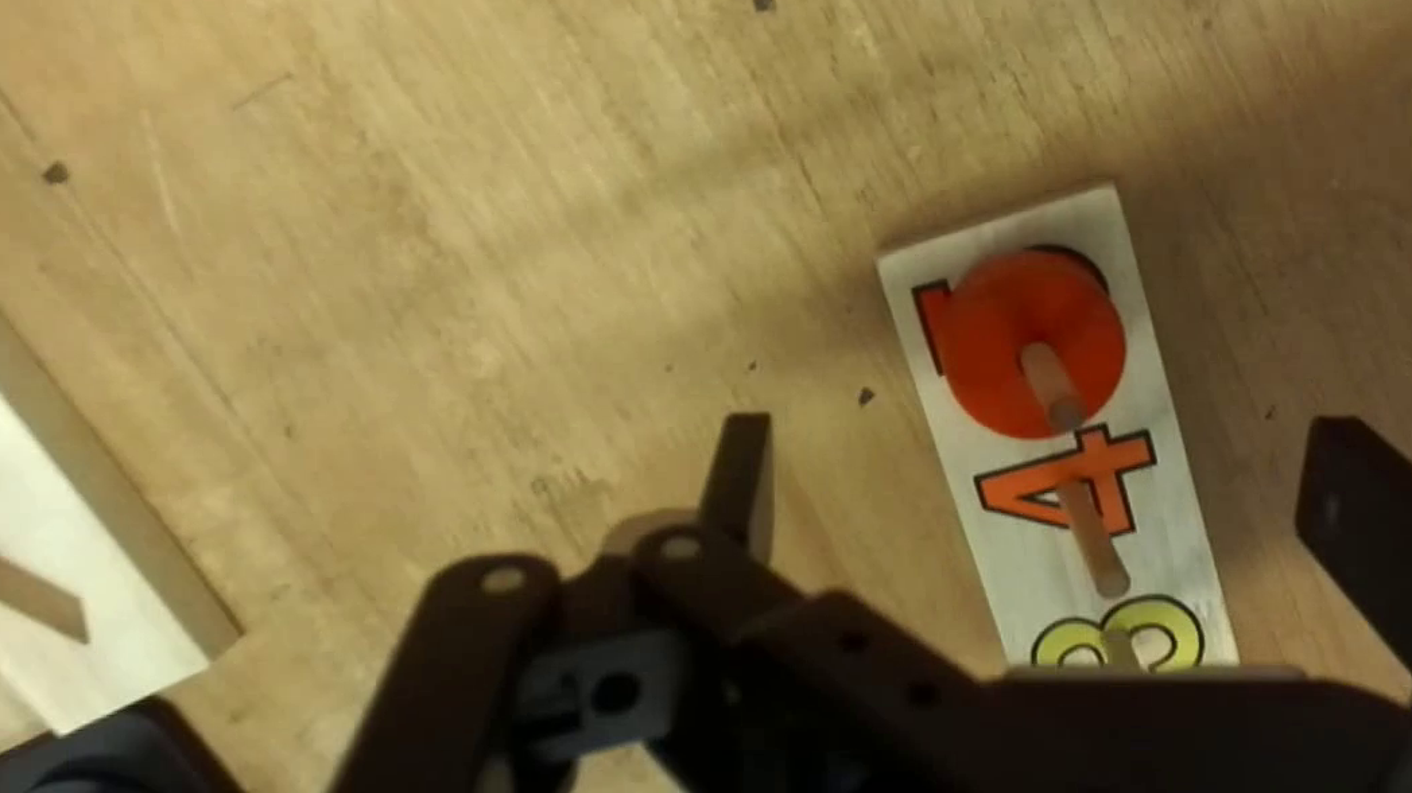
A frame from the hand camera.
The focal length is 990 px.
### 3.5 cm wide hole, the wooden board at pixel (1050, 609) pass or not
Format: JSON
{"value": false}

### Let me know the depth of the orange round block. I need it in centimeters. Format: JSON
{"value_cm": 20.8}

### From end to end, how long is the wooden board at pixel (1050, 609), in centimeters? Format: JSON
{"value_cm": 10.4}

